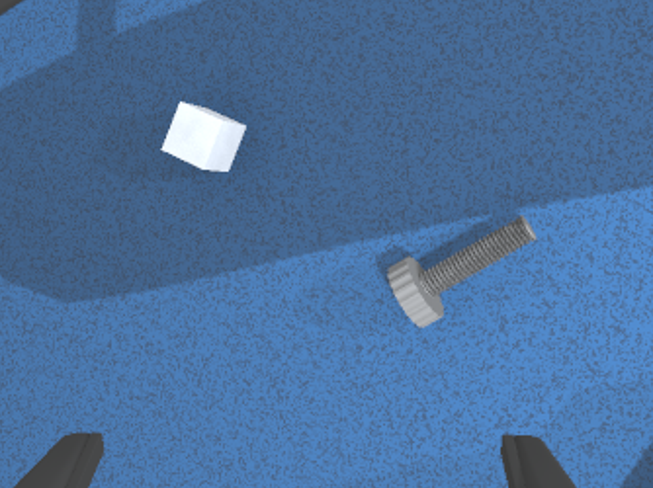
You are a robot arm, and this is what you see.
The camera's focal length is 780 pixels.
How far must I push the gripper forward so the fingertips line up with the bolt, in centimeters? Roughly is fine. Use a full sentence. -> In the gripper's forward direction, the gap from the tips to the bolt measures 27 cm.
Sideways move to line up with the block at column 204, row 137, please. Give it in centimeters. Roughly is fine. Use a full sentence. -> The side offset from the fingertips to the block at column 204, row 137 works out to 9 cm left.
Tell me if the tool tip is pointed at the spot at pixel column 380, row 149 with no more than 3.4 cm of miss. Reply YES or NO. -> NO
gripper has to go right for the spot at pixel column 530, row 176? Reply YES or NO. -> YES
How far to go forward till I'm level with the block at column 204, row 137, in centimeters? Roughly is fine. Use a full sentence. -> The axial distance from the jaws to the block at column 204, row 137 is 34 cm.
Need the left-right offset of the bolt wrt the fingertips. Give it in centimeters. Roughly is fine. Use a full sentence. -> The side offset from the fingertips to the bolt works out to 6 cm right.
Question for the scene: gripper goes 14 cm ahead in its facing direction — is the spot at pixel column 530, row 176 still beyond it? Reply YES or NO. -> YES
